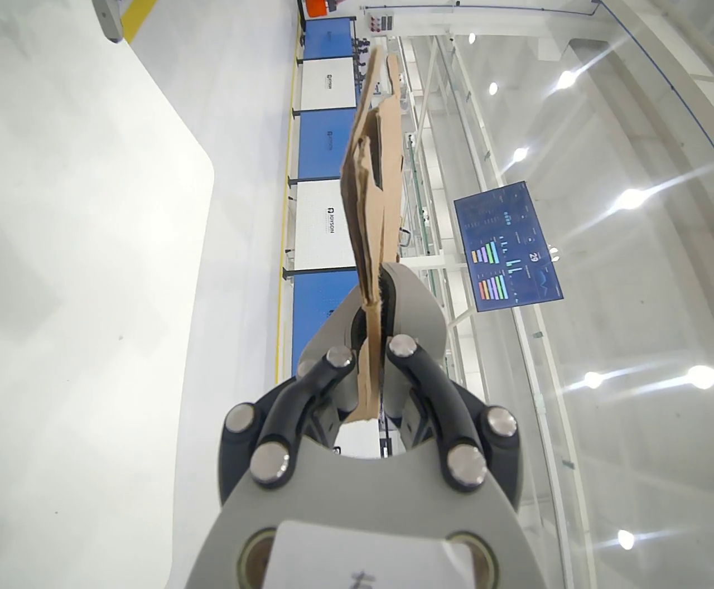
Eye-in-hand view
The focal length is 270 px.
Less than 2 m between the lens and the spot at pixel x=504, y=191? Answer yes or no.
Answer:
No.
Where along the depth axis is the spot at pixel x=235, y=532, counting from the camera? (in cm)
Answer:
4.9 cm.
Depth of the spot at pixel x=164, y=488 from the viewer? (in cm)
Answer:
48.8 cm.
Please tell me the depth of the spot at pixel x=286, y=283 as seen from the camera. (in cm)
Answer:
343.3 cm.
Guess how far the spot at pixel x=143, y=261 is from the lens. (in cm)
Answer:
49.3 cm.
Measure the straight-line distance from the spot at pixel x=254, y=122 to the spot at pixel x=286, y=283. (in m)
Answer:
1.861 m.
